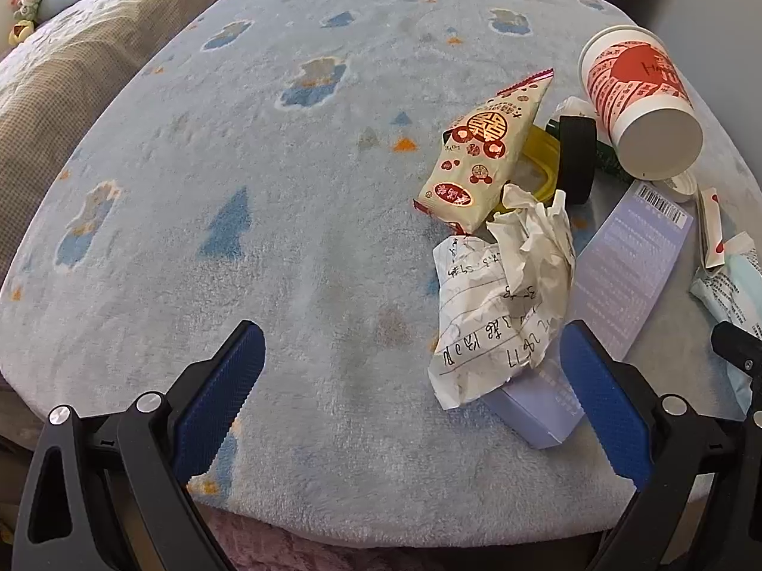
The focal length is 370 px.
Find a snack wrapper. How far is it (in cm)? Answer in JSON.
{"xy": [482, 160], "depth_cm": 18.1}
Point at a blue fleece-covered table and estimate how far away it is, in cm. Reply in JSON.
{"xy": [291, 195], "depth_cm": 21.3}
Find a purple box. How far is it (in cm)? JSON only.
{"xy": [619, 279], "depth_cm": 14.4}
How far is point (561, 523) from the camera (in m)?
0.11
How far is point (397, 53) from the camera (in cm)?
31.4
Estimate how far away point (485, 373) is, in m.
0.12
